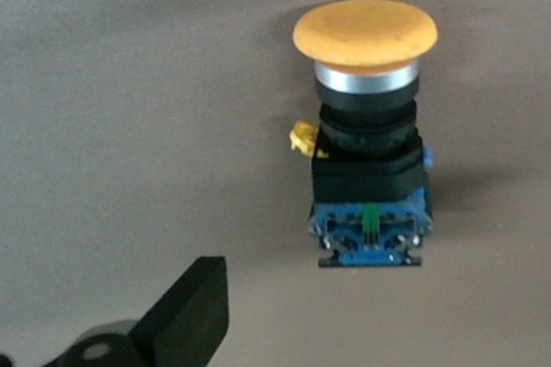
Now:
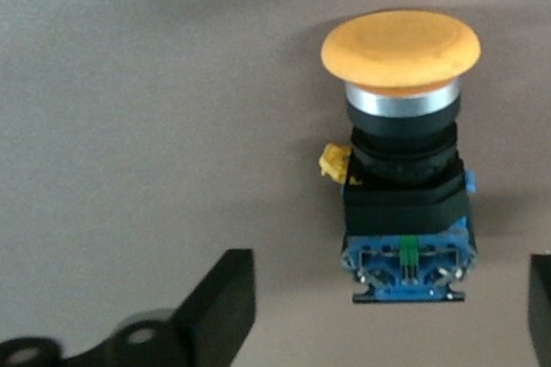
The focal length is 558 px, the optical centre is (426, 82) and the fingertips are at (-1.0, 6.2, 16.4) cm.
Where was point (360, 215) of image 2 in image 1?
[327, 185]
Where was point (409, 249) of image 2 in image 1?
[371, 217]
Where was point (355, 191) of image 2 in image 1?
[322, 162]
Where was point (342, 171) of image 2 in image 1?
[310, 145]
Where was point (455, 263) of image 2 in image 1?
[413, 230]
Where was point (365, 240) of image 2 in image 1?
[330, 207]
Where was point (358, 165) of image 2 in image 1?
[325, 139]
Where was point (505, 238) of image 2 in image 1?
[460, 210]
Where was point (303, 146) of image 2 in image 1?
[275, 123]
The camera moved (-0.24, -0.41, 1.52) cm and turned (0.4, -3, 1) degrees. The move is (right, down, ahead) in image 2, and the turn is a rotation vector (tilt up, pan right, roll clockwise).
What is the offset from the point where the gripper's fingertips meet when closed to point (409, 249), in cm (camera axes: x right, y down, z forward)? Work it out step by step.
Same point in image 1: (371, 217)
Lens distortion: small
Corrected for the turn = (371, 217) rotated by (-0.4, 3, -1) degrees = (403, 221)
Shift in y = 221 - 249 = -28 px
Pixels from centre = 221 - 82 = 139 px
Depth = (focal length * move down - pixels from centre * move ahead) / shift = (558 * (-0.41) - 139 * 1.52) / (-28) = (-228.78 - 211.28) / (-28) = -440.06 / (-28) = 15.7 cm
Right of the camera = (x - centre x) * depth / focal length = (409 - 426) * 15.7 / 558 = -0.5 cm
Down from the camera = (y - centre y) * depth / focal length = (249 - 82) * 15.7 / 558 = 4.7 cm
Offset = (right, down, depth) - fingertips = (-0.5, 4.7, 15.7) - (-1.0, 6.2, 16.4) = (0.5, -1.5, -0.7) cm
Between the fingers? maybe
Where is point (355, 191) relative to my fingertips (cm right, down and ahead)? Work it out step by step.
Same point in image 1: (322, 162)
Lens distortion: small
Corrected for the turn = (322, 162) rotated by (-0.4, 3, -1) degrees = (353, 167)
Shift in y = 167 - 191 = -24 px
Pixels from centre = 167 - 82 = 85 px
Depth = (focal length * move down - pixels from centre * move ahead) / shift = (558 * (-0.41) - 85 * 1.52) / (-24) = (-228.78 - 129.2) / (-24) = -357.98 / (-24) = 14.9 cm
Right of the camera = (x - centre x) * depth / focal length = (355 - 426) * 14.9 / 558 = -1.9 cm
Down from the camera = (y - centre y) * depth / focal length = (191 - 82) * 14.9 / 558 = 2.9 cm
Offset = (right, down, depth) - fingertips = (-1.9, 2.9, 14.9) - (-1.0, 6.2, 16.4) = (-0.9, -3.3, -1.5) cm
Between the fingers? no
